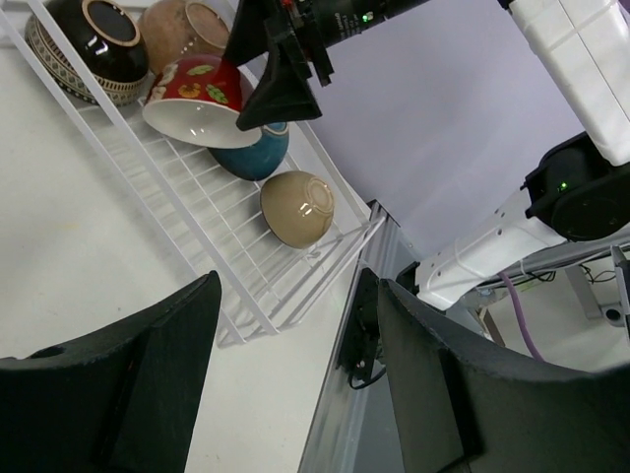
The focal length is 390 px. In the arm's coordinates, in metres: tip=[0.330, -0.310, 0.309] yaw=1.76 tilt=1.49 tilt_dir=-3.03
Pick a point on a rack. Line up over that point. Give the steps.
Rack: at (204, 211)
Where the gripper would land: (74, 394)
Gap right in the image ≈ 0.078 m
Gap up in the image ≈ 0.235 m
Image right, in the arm's axes = (cos(yaw), sin(yaw)) = (cos(1.76), sin(1.76)) = (-0.188, 0.982)
Image up, in the arm's axes = (-sin(yaw), cos(yaw)) = (-0.982, -0.188)
Move = gap right * image right + gap up * image up = 0.078 * (-0.188, 0.982) + 0.235 * (-0.982, -0.188) = (-0.245, 0.032) m
Target = tip + move = (0.330, -0.310) + (-0.245, 0.032) = (0.085, -0.278) m
Length of the move = sqrt((-0.245)^2 + 0.032^2) = 0.247 m
Lined up to begin with (within 0.02 m)? 0.247 >= 0.02, so no
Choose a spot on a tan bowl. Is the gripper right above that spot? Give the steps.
Tan bowl: at (178, 29)
Where the gripper would land: (74, 394)
Gap right in the image ≈ -0.044 m (as if seen from straight overhead; perspective puts the point's pixel right of the landing spot)
Gap up in the image ≈ 0.374 m
Image right, in the arm's axes = (cos(yaw), sin(yaw)) = (cos(1.76), sin(1.76)) = (-0.188, 0.982)
Image up, in the arm's axes = (-sin(yaw), cos(yaw)) = (-0.982, -0.188)
Move = gap right * image right + gap up * image up = -0.044 * (-0.188, 0.982) + 0.374 * (-0.982, -0.188) = (-0.359, -0.114) m
Target = tip + move = (0.330, -0.310) + (-0.359, -0.114) = (-0.029, -0.424) m
Length of the move = sqrt((-0.359)^2 + (-0.114)^2) = 0.377 m
Lined up (within 0.02 m)? 0.377 >= 0.02, so no
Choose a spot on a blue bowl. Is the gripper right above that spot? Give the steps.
Blue bowl: at (252, 163)
Where the gripper would land: (74, 394)
Gap right in the image ≈ 0.095 m
Gap up in the image ≈ 0.278 m
Image right, in the arm's axes = (cos(yaw), sin(yaw)) = (cos(1.76), sin(1.76)) = (-0.188, 0.982)
Image up, in the arm's axes = (-sin(yaw), cos(yaw)) = (-0.982, -0.188)
Move = gap right * image right + gap up * image up = 0.095 * (-0.188, 0.982) + 0.278 * (-0.982, -0.188) = (-0.291, 0.041) m
Target = tip + move = (0.330, -0.310) + (-0.291, 0.041) = (0.039, -0.269) m
Length of the move = sqrt((-0.291)^2 + 0.041^2) = 0.294 m
Lined up (within 0.02 m)? 0.294 >= 0.02, so no
